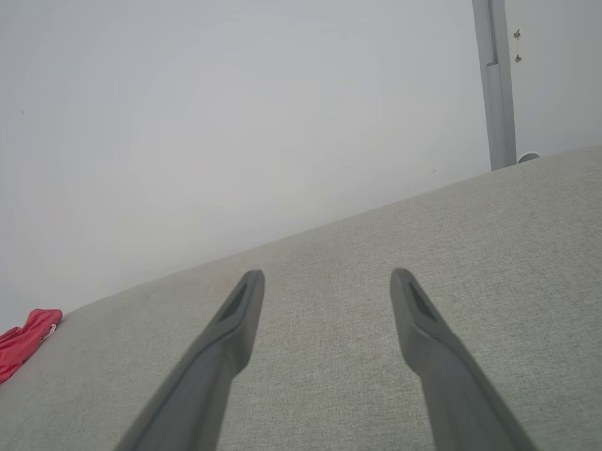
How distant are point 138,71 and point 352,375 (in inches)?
22.52

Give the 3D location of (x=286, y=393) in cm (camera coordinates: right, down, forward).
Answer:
(-1.1, 13.4, 24.7)

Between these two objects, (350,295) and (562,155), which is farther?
(562,155)

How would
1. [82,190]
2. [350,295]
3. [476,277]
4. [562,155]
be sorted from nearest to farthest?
[476,277] → [350,295] → [562,155] → [82,190]

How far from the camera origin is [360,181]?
1.953 feet

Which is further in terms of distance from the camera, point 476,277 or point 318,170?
point 318,170

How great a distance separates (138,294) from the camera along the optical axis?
1.766 feet

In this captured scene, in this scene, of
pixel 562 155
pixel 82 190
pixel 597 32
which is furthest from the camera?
pixel 82 190

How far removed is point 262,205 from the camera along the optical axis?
636 millimetres

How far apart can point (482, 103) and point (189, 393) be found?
610 millimetres

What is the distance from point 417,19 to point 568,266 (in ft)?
1.394

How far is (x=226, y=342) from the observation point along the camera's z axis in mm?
79

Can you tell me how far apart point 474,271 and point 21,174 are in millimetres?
833

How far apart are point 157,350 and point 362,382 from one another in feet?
0.832

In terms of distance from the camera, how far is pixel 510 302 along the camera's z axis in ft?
0.746

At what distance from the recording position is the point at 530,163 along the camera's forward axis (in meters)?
0.394

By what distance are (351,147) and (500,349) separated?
16.97 inches

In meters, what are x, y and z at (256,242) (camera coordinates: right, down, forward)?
(-0.096, 0.036, 0.677)

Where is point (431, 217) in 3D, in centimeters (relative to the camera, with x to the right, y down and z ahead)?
(15.6, -0.9, 36.3)

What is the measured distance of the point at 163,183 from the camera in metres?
0.629

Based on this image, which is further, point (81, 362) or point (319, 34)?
point (319, 34)

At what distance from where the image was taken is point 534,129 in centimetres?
56.7

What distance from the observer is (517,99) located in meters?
0.547
